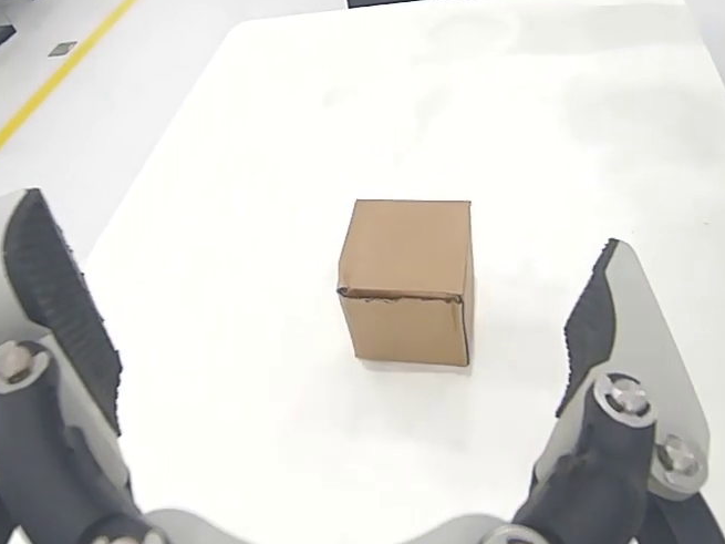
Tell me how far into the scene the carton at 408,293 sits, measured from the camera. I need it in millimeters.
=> 322
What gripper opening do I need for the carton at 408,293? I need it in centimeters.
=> 8.3
